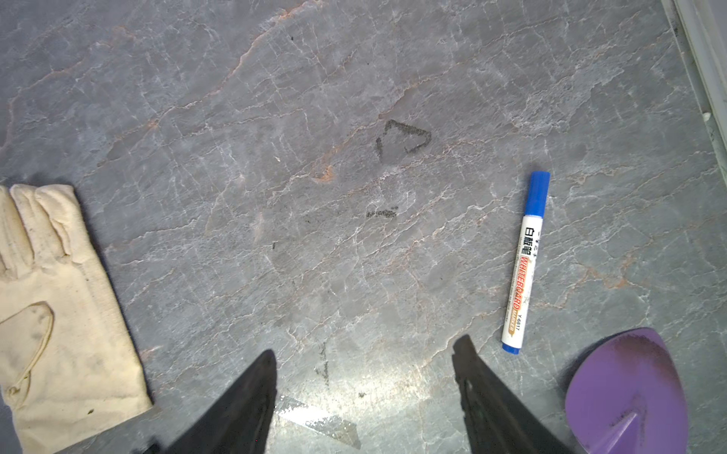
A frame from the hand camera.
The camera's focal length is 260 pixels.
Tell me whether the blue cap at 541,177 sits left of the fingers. No.
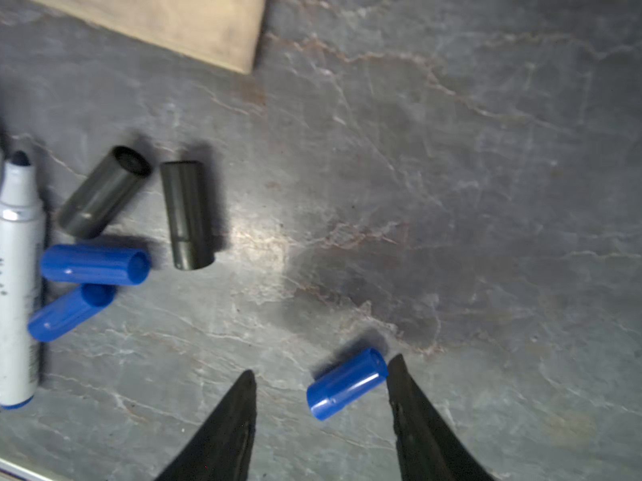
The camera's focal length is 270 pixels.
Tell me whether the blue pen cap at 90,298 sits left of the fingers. Yes.
